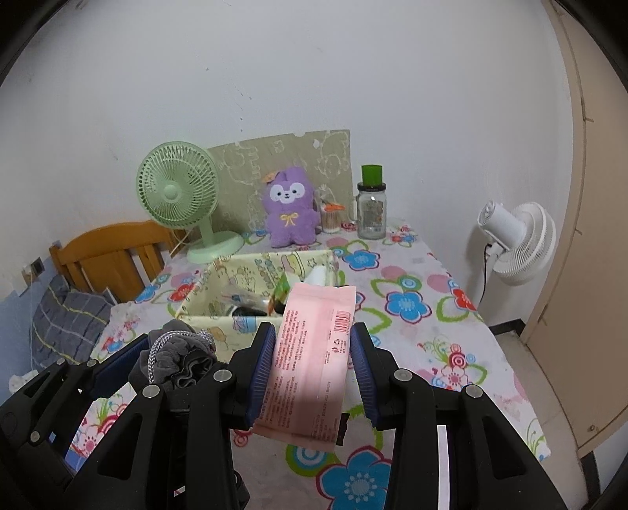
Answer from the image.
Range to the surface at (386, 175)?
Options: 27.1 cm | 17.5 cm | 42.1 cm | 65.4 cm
65.4 cm

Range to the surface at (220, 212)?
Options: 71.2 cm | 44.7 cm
71.2 cm

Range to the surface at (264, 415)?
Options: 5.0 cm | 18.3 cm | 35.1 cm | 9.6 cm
9.6 cm

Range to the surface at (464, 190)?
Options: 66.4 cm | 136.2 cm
66.4 cm

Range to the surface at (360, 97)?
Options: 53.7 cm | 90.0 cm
53.7 cm

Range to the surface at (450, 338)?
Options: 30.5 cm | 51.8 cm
30.5 cm

